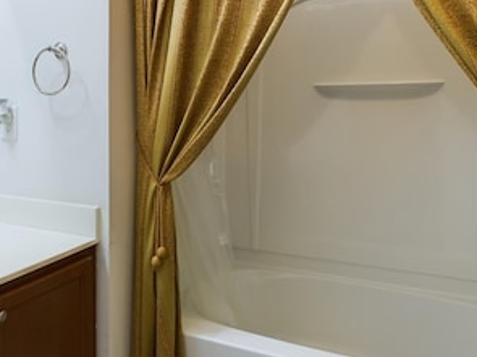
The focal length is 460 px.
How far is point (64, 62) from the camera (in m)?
1.617
